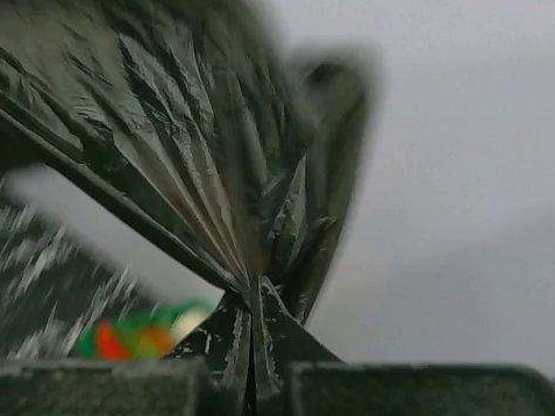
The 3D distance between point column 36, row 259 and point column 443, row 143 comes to 708 mm.
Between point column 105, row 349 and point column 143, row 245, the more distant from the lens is point column 143, row 245.
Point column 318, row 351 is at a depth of 86 mm.
